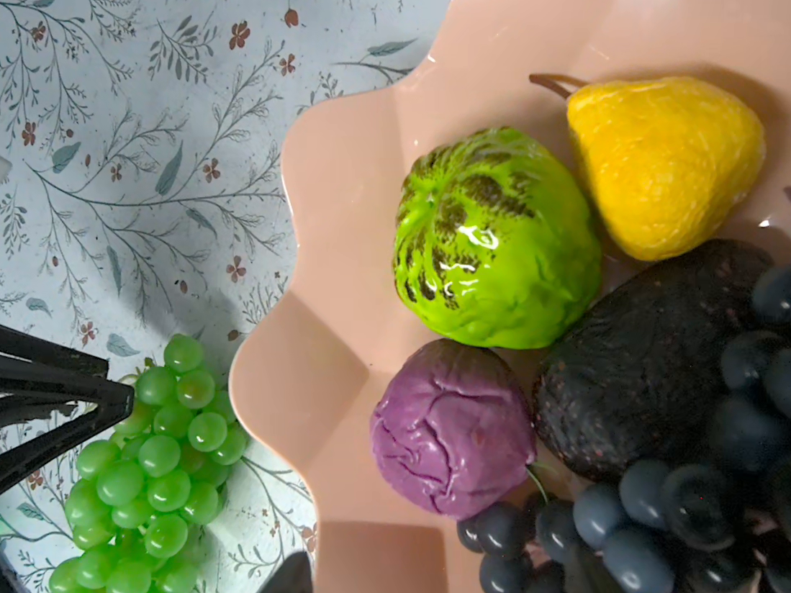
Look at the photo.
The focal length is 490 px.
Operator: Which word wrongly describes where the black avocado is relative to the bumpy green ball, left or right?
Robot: left
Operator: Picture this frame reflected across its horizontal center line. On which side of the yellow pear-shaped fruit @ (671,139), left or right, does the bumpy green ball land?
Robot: left
